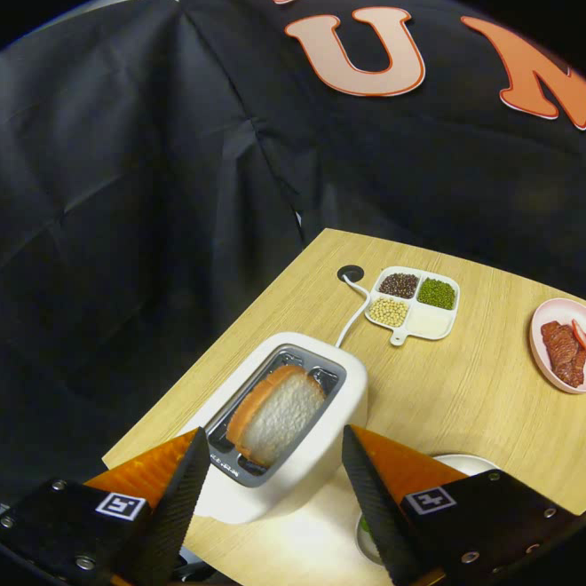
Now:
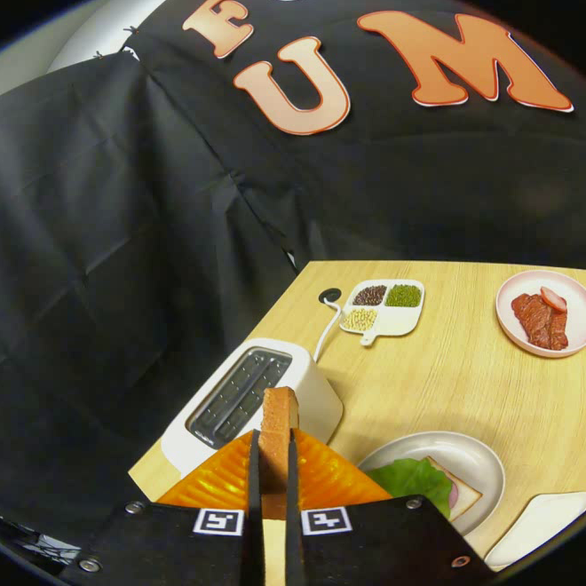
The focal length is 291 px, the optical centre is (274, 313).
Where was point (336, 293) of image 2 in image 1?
[357, 272]
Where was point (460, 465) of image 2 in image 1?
hidden
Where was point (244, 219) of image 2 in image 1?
[256, 169]
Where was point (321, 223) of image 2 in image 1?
[339, 188]
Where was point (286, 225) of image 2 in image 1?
[301, 183]
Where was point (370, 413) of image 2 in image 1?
[395, 422]
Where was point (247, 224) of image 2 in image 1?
[258, 175]
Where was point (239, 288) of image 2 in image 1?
[237, 241]
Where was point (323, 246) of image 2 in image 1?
[336, 212]
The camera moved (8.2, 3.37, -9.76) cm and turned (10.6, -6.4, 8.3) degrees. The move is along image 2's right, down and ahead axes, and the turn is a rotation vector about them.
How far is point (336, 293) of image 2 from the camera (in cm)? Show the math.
In image 1: (357, 272)
Lens distortion: too large to triangulate
Depth by eye ~ 64.2 cm
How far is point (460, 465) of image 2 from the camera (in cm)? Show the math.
In image 1: hidden, so can't triangulate
Depth by eye ~ 24.2 cm
